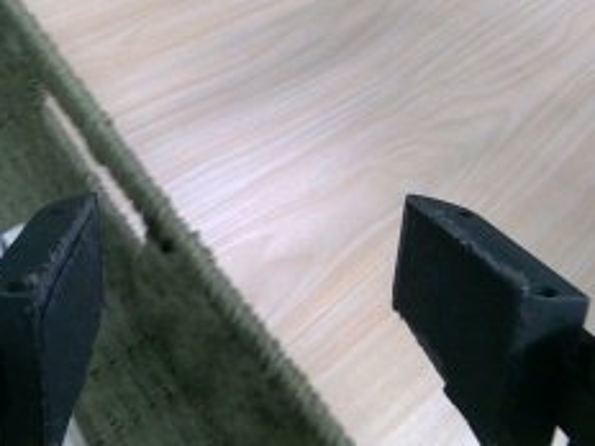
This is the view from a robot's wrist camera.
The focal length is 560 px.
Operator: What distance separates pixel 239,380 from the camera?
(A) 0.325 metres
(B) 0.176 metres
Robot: (B)
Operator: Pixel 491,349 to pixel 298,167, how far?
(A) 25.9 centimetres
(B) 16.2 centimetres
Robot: (A)
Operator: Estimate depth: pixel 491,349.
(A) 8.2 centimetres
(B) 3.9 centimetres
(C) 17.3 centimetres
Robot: (A)
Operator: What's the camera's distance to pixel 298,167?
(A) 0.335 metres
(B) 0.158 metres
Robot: (A)
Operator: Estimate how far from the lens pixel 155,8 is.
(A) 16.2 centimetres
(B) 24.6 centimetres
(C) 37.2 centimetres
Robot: (C)
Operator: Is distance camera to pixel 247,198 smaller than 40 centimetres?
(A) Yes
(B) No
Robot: (A)
